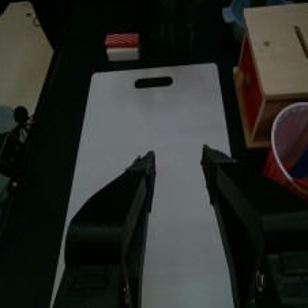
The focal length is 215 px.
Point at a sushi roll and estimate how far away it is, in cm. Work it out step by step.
Location: (122, 46)
Edge pixels: (105, 46), (138, 46)
Apparent span = 138 − 105 = 33 px
Real span ≈ 7.4 cm
Distance from the camera = focal length × real span / apparent span = 215 × 7.4 / 33 = 48.2 cm
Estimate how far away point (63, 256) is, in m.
0.070
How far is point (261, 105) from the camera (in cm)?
29.8
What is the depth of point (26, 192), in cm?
37.3
